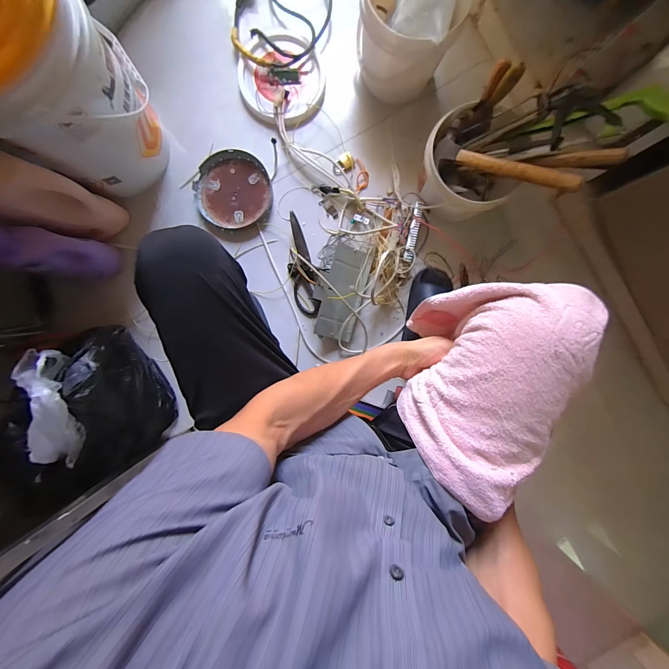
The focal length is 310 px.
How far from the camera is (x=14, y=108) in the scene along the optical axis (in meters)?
0.522

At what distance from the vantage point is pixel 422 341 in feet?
1.604

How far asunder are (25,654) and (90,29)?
0.812 meters

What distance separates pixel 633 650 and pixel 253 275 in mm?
1408

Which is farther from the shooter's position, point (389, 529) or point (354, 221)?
point (354, 221)

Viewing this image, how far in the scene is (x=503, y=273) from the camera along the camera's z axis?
33.45 inches

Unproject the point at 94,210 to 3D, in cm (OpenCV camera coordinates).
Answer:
(-56.2, -29.1, 73.6)

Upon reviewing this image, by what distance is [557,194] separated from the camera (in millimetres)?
836

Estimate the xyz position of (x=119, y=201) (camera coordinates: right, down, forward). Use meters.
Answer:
(-0.530, -0.329, 0.774)

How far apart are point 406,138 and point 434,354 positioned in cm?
69.8

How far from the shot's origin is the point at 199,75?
31.78 inches

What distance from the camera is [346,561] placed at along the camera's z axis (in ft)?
0.701

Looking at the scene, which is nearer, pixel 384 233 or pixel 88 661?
pixel 88 661

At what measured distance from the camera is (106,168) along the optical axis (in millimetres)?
711

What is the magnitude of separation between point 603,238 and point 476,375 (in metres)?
0.682

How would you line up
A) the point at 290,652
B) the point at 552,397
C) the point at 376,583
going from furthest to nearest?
the point at 552,397 → the point at 376,583 → the point at 290,652

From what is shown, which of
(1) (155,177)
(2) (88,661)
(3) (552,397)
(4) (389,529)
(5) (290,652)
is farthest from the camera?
(1) (155,177)

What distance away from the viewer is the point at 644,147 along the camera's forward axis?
61.7 cm

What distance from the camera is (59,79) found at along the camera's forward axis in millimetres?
523

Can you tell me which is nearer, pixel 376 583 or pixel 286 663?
pixel 286 663

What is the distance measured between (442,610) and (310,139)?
0.944 meters

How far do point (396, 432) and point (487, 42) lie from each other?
3.347 feet

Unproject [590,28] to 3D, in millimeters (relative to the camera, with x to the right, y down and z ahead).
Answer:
(631, -755, 774)
